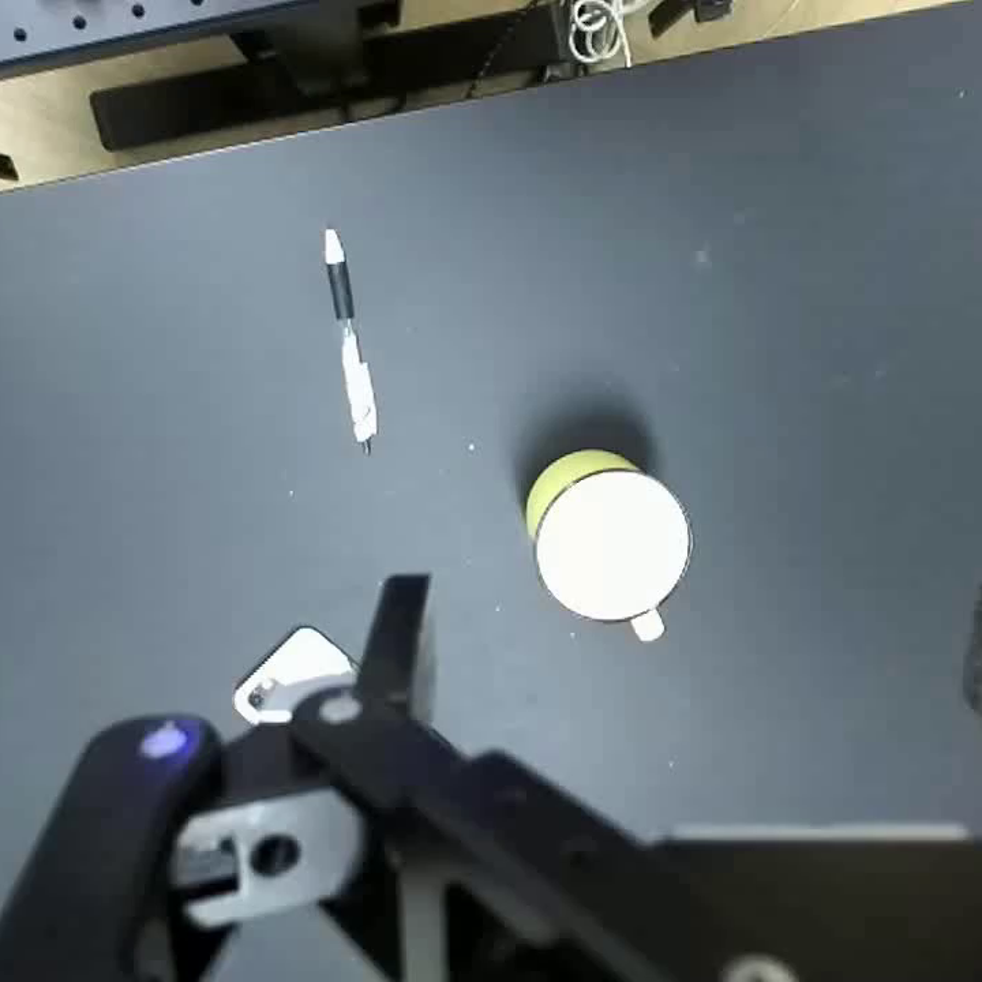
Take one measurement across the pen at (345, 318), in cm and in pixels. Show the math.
Actual span ≈ 14.2 cm
Opposite edges: (329, 228), (370, 452)
Apparent span = sqrt((370 - 329)^2 + (452 - 228)^2) = 228 px
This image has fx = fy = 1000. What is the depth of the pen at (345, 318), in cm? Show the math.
Distance from the camera = focal length * actual span / apparent span = 1000 * 14.2 / 228 = 62.3 cm
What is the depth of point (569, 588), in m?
0.597
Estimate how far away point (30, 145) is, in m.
1.353
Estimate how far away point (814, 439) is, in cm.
68.6
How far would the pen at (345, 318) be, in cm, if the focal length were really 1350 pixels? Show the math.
Distance from the camera = focal length * actual span / apparent span = 1350 * 14.2 / 228 = 84.1 cm
